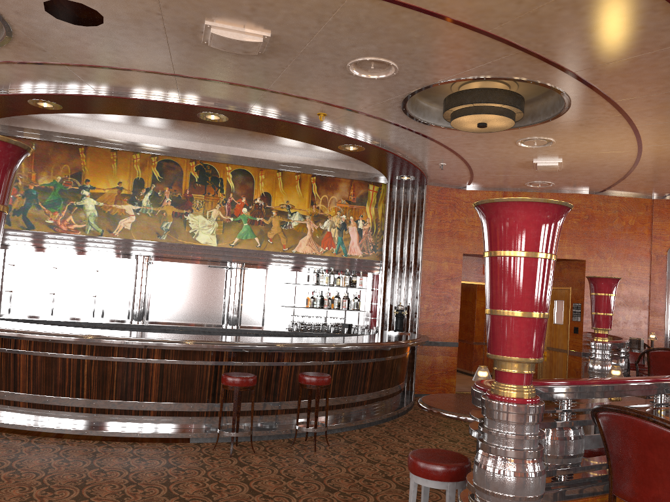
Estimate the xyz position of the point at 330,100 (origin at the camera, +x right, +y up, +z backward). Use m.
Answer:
(-0.04, 1.64, -5.99)

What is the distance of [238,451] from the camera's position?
572 cm

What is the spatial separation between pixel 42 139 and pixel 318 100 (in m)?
4.67

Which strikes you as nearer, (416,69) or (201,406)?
(416,69)

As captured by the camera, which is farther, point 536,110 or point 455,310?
point 455,310

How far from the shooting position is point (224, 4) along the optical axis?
4.11 metres

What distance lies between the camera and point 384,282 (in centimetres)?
972

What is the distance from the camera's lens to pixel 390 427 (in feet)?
23.8

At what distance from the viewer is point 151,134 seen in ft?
28.5

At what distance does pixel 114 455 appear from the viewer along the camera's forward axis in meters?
5.34

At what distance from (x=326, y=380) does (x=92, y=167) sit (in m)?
5.08

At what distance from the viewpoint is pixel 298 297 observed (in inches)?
379

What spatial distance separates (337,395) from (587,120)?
4.15m

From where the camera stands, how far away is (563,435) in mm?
2795

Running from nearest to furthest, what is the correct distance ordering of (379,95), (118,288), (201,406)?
(379,95) → (201,406) → (118,288)

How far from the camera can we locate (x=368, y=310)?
391 inches

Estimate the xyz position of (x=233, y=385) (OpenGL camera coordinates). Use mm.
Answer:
(-973, -1217, -5584)

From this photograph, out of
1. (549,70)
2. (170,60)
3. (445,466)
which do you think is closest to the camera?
(445,466)

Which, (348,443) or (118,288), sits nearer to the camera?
(348,443)

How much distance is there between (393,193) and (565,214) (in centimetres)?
763

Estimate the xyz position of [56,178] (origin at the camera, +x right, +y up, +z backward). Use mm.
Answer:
(-4055, 1170, -8450)

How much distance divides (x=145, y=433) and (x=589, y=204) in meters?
7.71

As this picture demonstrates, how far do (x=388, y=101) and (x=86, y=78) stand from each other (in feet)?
10.00
